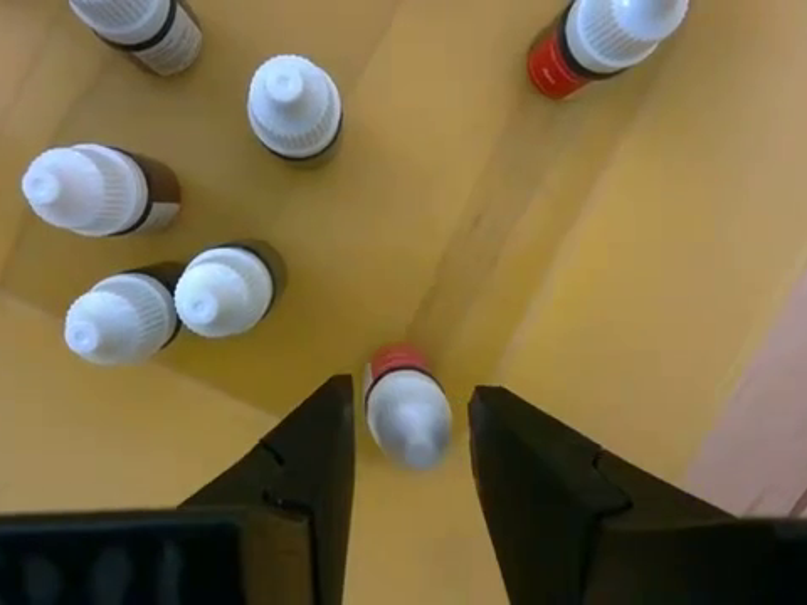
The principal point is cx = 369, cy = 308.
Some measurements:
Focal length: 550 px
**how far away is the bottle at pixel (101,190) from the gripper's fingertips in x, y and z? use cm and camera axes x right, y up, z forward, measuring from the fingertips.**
(-5.9, 4.0, -1.1)

